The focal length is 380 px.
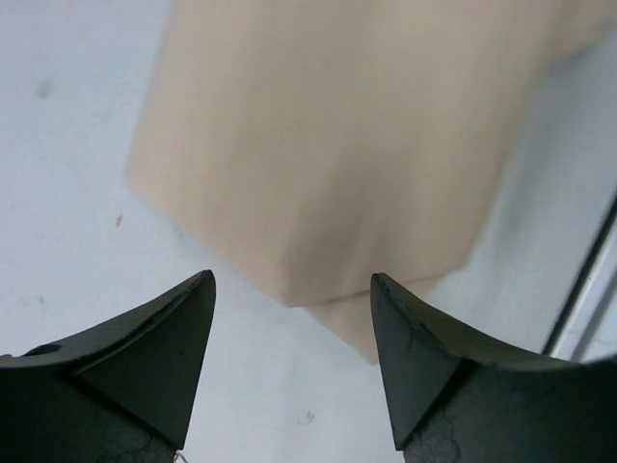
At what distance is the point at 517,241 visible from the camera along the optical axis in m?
0.252

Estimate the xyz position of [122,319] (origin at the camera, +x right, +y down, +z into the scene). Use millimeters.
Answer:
(-46, 21, 94)

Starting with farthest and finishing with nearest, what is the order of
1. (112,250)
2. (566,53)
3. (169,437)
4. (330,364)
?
(112,250) → (330,364) → (566,53) → (169,437)

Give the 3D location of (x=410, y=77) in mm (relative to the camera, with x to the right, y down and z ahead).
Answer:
(67, -102, 244)

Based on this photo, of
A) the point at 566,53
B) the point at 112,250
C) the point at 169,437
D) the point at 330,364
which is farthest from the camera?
the point at 112,250

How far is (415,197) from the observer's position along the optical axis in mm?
256

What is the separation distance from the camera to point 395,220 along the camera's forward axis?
0.261 meters

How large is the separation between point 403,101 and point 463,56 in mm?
44

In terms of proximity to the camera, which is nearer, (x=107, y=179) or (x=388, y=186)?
(x=388, y=186)

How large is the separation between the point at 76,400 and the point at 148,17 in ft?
1.014

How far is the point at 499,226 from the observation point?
0.253m

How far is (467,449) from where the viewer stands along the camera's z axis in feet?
0.218

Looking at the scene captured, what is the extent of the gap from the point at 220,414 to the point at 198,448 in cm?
4.5

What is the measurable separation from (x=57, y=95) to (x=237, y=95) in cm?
16.9

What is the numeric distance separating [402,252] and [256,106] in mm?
146

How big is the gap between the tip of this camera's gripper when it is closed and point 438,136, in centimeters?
15.7

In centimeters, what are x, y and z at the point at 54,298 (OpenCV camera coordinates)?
(-23.6, 5.9, 35.2)

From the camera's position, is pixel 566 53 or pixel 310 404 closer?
pixel 566 53

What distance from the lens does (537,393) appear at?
45mm

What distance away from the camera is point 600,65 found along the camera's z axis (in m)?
0.226

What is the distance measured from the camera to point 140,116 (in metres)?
0.300

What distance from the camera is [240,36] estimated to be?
0.269 metres

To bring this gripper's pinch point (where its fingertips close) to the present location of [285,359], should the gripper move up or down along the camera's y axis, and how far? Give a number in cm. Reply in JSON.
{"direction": "down", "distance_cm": 8.2}

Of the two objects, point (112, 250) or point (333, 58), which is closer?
point (333, 58)

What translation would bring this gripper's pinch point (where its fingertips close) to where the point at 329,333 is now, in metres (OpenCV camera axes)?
(0.023, 0.058, 0.143)

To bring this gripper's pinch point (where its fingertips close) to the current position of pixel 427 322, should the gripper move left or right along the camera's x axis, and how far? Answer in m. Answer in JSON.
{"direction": "right", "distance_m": 0.034}

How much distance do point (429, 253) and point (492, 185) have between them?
60mm
